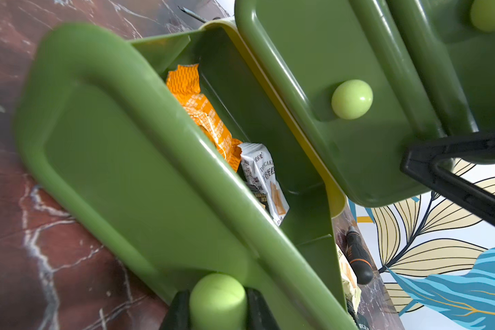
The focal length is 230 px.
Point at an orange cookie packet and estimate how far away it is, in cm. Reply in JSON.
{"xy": [182, 83], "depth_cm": 16.7}
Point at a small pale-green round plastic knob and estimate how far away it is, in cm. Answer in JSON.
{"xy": [353, 94], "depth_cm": 15.1}
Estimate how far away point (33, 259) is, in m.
0.09
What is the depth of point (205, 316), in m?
0.08
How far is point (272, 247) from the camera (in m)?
0.07
